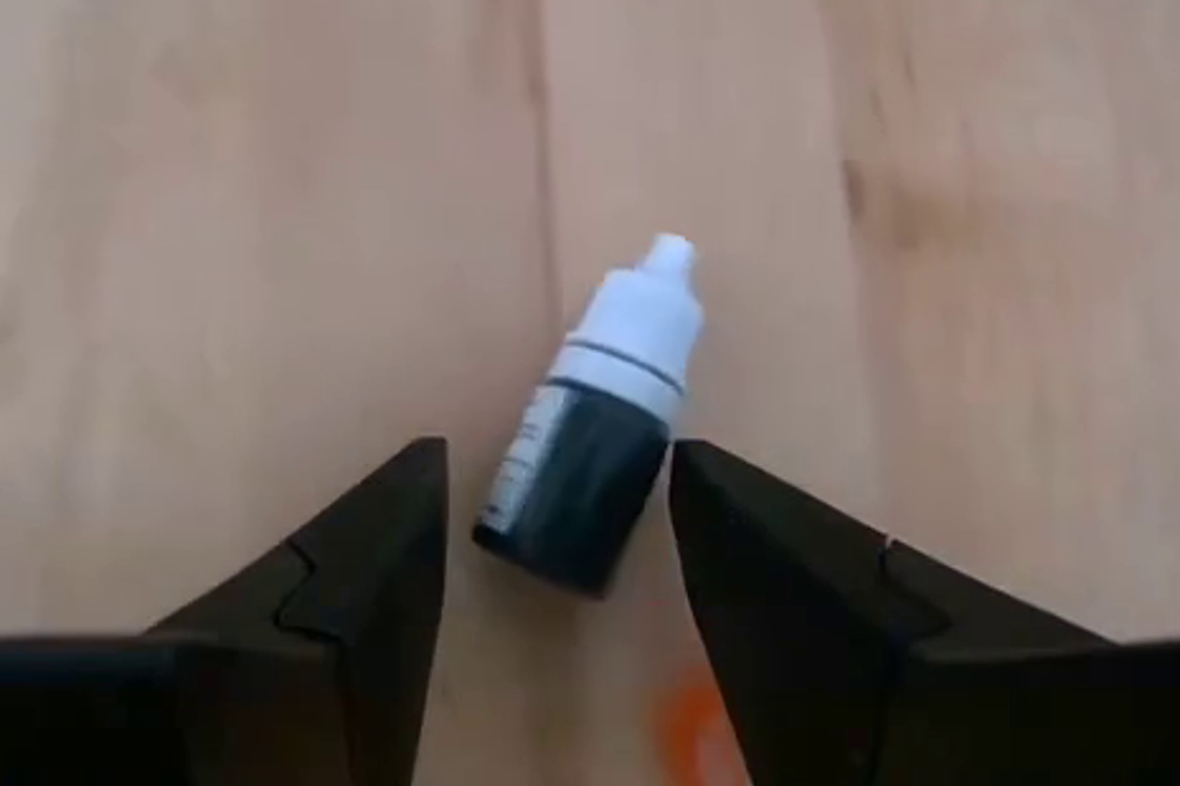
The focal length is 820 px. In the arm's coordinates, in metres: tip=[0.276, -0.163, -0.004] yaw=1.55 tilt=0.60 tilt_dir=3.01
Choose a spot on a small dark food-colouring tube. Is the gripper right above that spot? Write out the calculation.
Small dark food-colouring tube: pixel (590, 447)
Where the gripper would land: (564, 482)
Offset right in the picture: about 0.001 m
Offset up in the picture: about 0.003 m
Picture right, in the arm's axes = (cos(yaw), sin(yaw)) = (cos(1.55), sin(1.55)) = (0.021, 1.000)
Picture up, in the arm's axes = (-sin(yaw), cos(yaw)) = (-1.000, 0.021)
Move = offset right * picture right + offset up * picture up = 0.001 * (0.021, 1.000) + 0.003 * (-1.000, 0.021) = (-0.003, 0.001) m
New position = tip + move = (0.276, -0.163) + (-0.003, 0.001) = (0.273, -0.162) m
Distance to move = sqrt((-0.003)^2 + 0.001^2) = 0.003 m
Lined up (within 0.02 m)? 0.003 < 0.02, so yes
